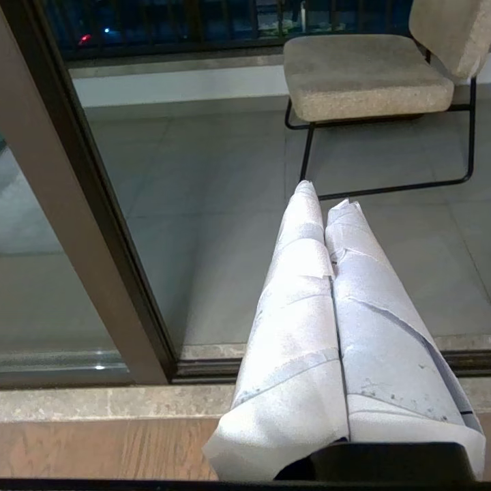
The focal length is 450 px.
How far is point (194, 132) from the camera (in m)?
2.08
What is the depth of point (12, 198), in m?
1.72
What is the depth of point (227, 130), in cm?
207.5
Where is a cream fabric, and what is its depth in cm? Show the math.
Pixel: (358, 76)
Endpoints: (286, 81), (434, 69)
Span in pixels = sqrt((434 - 286)^2 + (81 - 69)^2) = 148 px
Real span: about 52.2 cm
Distance = focal length * real span / span in pixels = 450 * 52.2 / 148 = 158.7 cm
